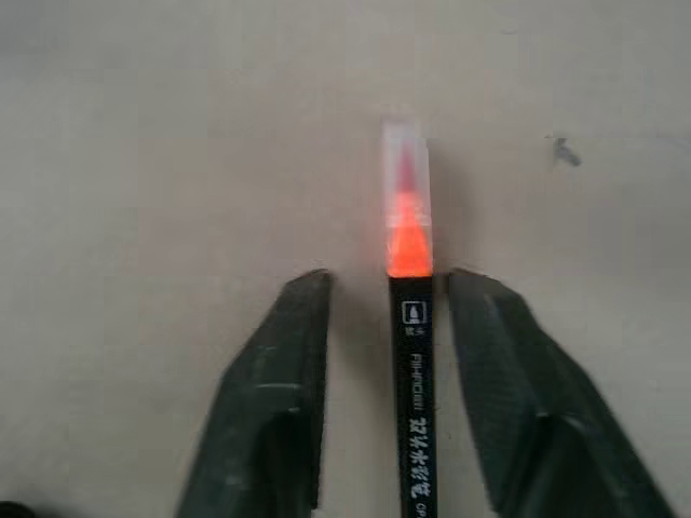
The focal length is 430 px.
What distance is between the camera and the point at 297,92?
0.095 meters

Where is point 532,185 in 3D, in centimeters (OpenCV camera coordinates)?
(4.2, -1.7, 9.4)

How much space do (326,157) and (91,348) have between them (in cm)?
7.1

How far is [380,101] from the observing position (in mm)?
94

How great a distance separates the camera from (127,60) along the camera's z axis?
0.313 feet

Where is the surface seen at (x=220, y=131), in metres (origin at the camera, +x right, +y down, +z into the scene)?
(-0.028, -0.029, 0.096)

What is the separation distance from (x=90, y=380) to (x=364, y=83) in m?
0.094

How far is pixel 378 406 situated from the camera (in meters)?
0.108

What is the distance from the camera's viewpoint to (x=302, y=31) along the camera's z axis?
0.094 m

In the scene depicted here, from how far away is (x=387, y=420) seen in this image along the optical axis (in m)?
0.108

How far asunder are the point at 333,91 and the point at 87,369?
8.6 cm

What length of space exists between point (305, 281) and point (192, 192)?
0.033 metres

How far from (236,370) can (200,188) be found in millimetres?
44

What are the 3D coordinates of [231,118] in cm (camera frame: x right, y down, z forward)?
(-2.6, -3.2, 9.6)

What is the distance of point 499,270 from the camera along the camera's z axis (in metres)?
0.093

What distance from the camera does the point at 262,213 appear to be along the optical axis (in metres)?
0.095

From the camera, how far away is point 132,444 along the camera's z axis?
10.0 cm

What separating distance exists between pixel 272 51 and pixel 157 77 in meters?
0.027
